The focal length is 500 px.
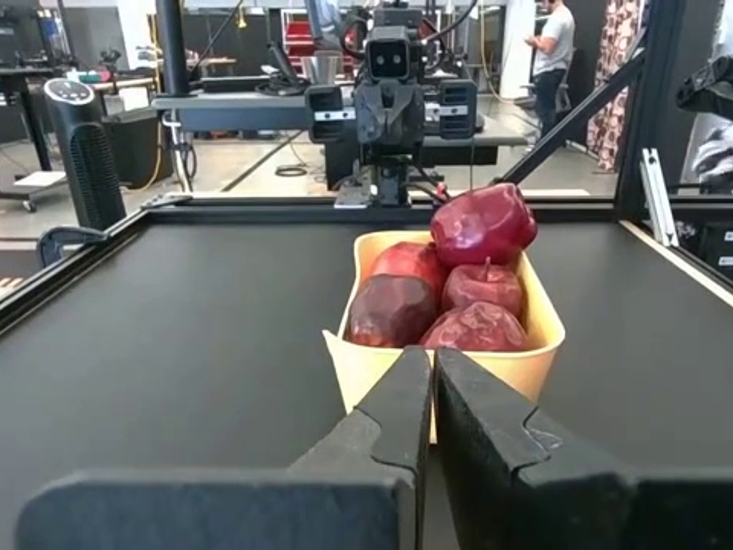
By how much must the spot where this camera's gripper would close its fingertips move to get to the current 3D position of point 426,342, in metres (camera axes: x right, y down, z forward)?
(0.024, 0.023, 0.206)

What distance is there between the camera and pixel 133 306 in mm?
515

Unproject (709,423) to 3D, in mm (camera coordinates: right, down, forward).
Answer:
(239, 104, 331)

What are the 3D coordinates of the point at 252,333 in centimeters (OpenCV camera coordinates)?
(-10.5, 5.4, 46.0)

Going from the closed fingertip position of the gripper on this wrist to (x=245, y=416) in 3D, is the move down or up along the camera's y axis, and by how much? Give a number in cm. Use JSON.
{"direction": "down", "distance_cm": 8.1}

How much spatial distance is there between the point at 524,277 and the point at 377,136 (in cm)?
21.8

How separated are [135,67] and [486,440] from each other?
5.67m

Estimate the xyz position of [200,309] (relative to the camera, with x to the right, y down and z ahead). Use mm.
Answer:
(-168, 35, 508)

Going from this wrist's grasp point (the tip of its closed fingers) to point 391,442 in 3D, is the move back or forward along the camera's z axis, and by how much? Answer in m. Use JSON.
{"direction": "back", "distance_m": 0.045}

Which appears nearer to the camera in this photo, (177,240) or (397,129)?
(397,129)

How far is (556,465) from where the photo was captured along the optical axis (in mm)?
57

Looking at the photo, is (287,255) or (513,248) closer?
(513,248)

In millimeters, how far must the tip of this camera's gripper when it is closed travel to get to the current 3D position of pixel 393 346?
215

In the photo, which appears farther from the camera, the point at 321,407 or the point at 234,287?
the point at 234,287

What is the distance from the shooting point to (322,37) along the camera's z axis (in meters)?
1.06

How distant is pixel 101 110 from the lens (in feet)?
5.17

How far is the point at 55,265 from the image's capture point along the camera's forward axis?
58.4 centimetres

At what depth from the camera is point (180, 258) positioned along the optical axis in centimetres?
62.9

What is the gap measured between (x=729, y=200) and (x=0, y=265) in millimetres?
3378

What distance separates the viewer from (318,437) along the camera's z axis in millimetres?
334

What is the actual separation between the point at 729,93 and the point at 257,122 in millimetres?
825

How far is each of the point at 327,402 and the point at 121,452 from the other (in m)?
0.14

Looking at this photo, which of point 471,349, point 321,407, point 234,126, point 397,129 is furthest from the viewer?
point 234,126

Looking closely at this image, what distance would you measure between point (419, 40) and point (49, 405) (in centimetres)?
49.5

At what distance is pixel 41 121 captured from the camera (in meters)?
4.13

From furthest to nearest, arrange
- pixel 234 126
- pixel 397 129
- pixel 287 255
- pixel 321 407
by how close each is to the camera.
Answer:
pixel 234 126, pixel 287 255, pixel 397 129, pixel 321 407

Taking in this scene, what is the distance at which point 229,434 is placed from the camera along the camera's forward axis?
0.34m
